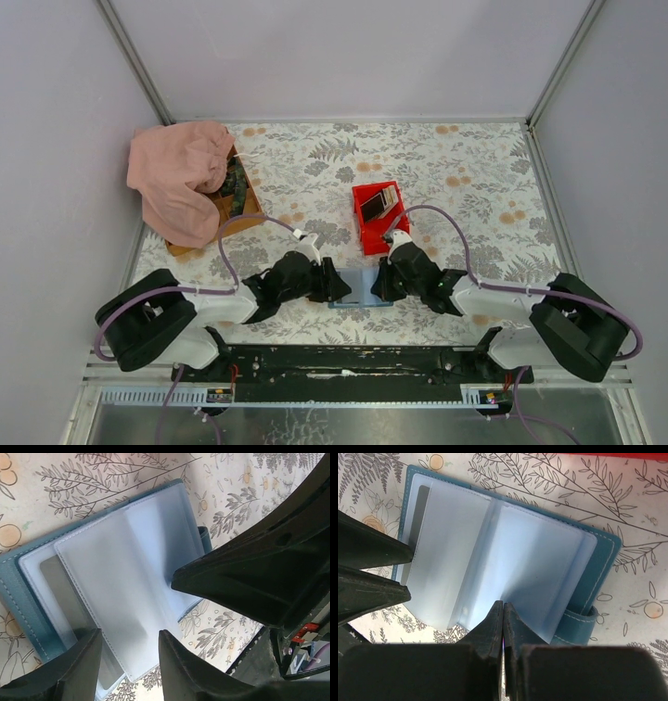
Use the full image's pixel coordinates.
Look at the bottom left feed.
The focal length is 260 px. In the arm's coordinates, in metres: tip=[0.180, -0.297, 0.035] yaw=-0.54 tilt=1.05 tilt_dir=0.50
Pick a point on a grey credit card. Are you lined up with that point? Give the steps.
Grey credit card: at (55, 592)
Spot straight below the gripper: (112, 630)
Error right in the picture ≈ -0.038 m
Error up in the picture ≈ 0.024 m
Picture right, in the arm's axes = (cos(yaw), sin(yaw)) = (cos(-0.54), sin(-0.54)) = (0.858, -0.514)
Picture up, in the arm's axes = (-sin(yaw), cos(yaw)) = (0.514, 0.858)
Move = error right × picture right + error up × picture up = -0.038 × (0.858, -0.514) + 0.024 × (0.514, 0.858) = (-0.020, 0.040) m
Target = tip + move = (0.180, -0.297) + (-0.020, 0.040) = (0.160, -0.257) m
Length of the move = √((-0.020)² + 0.040²) = 0.045 m
Lined up (within 0.02 m)? 0.045 ≥ 0.02, so no
